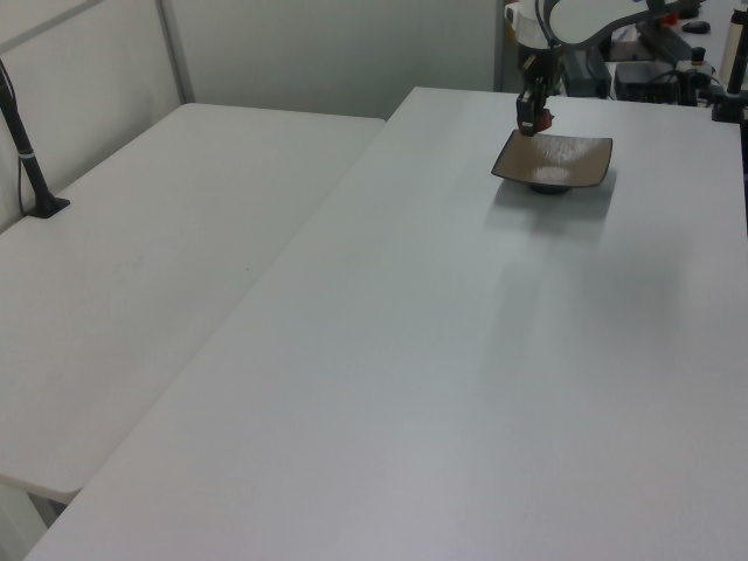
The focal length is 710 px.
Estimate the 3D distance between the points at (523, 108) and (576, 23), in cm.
23.7
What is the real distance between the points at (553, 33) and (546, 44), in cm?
12.4
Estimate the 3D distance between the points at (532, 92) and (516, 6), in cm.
14.5
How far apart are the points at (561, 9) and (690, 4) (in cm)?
16.5
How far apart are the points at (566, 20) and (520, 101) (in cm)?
22.1
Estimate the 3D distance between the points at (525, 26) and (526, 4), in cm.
3.4
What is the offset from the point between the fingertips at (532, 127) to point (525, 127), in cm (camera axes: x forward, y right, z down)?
-3.1, -2.0, 0.7
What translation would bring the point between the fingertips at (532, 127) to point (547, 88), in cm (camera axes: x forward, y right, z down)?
-6.1, 1.3, -5.7
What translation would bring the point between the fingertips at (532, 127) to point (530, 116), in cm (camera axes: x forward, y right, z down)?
-8.3, -2.2, -0.2
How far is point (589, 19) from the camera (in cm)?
98.4
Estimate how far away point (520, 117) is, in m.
1.251
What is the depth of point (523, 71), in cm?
120.6
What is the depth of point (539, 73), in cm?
119.0
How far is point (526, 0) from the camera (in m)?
1.116
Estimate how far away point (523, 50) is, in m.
1.182
